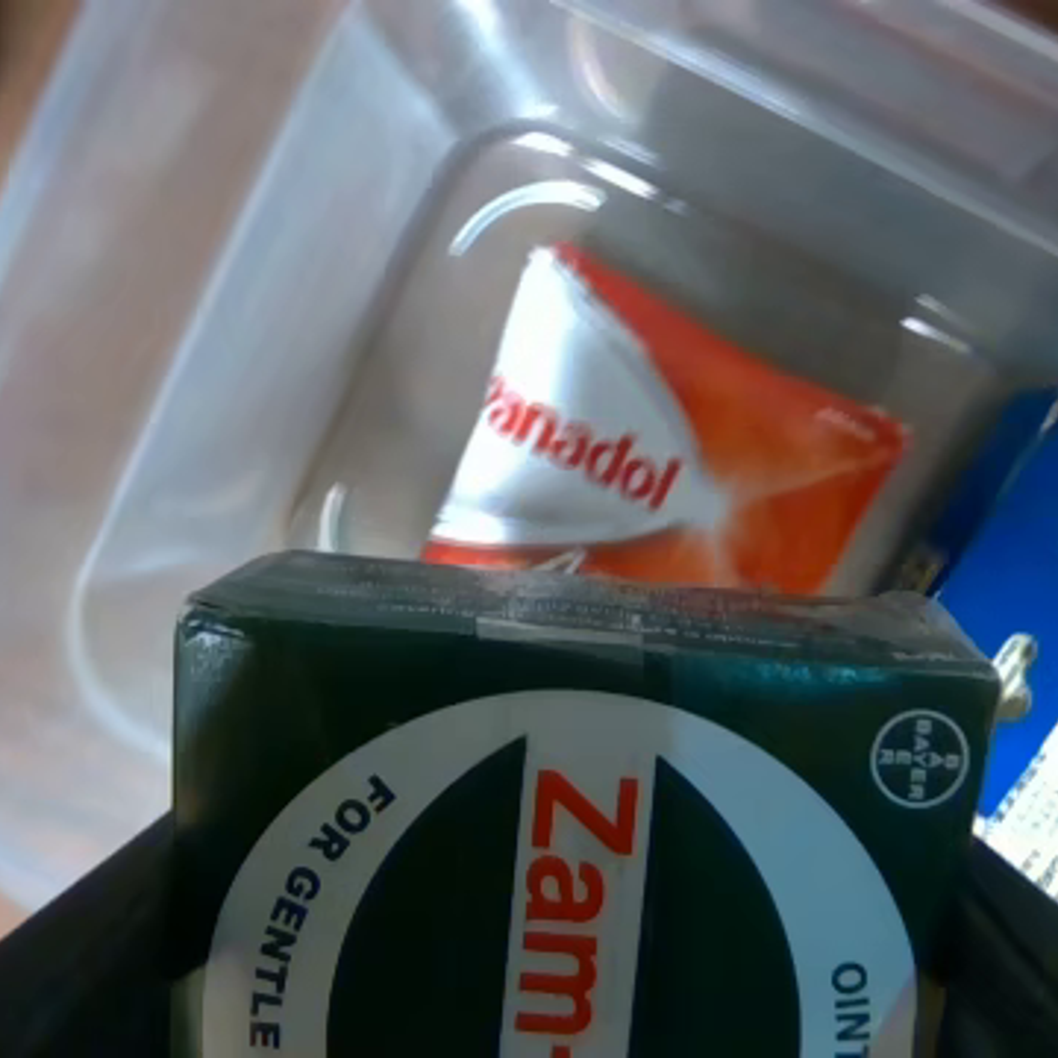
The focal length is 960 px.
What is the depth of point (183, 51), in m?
0.105
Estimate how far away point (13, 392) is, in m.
0.106
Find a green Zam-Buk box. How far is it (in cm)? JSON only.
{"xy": [577, 803], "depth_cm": 7.2}
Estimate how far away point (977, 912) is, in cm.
7.1
